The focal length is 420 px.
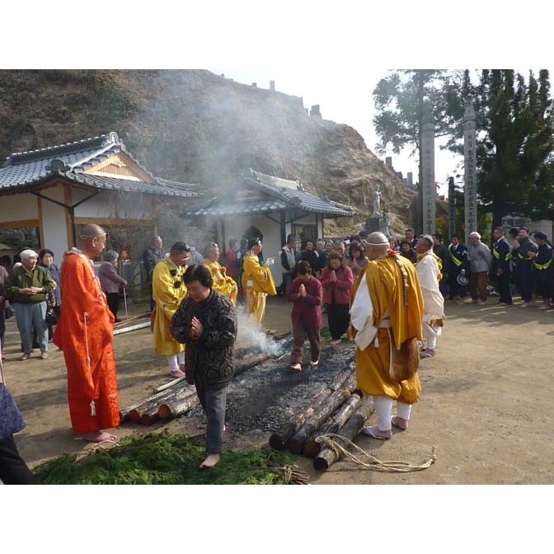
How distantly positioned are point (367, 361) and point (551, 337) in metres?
5.28

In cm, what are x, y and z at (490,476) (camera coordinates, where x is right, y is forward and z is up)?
(161, 317, -151)

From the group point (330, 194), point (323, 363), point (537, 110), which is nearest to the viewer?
point (323, 363)

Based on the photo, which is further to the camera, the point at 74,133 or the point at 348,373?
the point at 74,133

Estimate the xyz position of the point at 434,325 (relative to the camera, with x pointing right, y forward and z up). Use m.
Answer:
(2.36, 6.30, -0.72)

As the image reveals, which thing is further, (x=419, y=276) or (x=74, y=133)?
(x=74, y=133)

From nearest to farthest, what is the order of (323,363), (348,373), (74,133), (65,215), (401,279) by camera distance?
1. (401,279)
2. (348,373)
3. (323,363)
4. (65,215)
5. (74,133)

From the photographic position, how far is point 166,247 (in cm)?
1631

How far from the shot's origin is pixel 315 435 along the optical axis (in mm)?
3711

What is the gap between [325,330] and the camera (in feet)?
27.1

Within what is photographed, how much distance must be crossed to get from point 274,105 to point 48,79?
87.2 feet

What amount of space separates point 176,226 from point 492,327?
13.6 metres

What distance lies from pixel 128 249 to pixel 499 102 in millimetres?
13802

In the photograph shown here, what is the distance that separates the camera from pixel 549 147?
15.1 metres

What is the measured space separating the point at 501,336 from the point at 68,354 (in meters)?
6.91

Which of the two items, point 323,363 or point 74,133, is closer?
point 323,363

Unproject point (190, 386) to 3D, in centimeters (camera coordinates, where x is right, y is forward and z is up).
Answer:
(-103, 501, -130)

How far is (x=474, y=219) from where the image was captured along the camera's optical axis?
13.7 meters

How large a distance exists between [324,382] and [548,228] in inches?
898

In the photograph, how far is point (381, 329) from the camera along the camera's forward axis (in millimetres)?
3750

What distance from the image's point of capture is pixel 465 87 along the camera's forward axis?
642 inches

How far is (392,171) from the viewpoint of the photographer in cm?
5053

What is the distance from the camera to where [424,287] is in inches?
240
